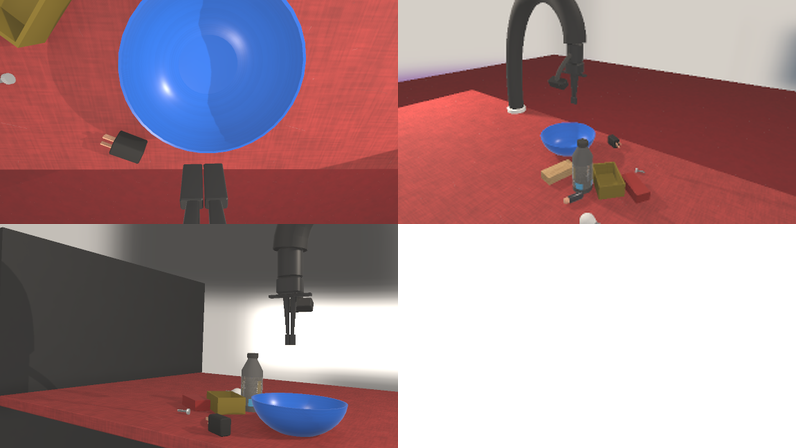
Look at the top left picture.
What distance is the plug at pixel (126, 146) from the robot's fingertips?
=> ~20.4 centimeters
